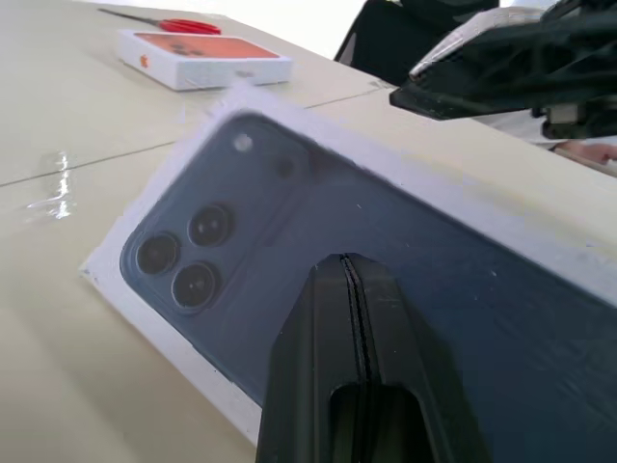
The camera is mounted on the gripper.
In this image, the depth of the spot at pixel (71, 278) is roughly 14.9 centimetres.
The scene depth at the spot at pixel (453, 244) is 10.8 centimetres.
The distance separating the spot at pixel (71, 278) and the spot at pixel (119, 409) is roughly 6.1 centimetres.
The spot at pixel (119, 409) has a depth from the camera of 11.6 centimetres.
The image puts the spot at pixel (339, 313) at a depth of 6.8 centimetres.
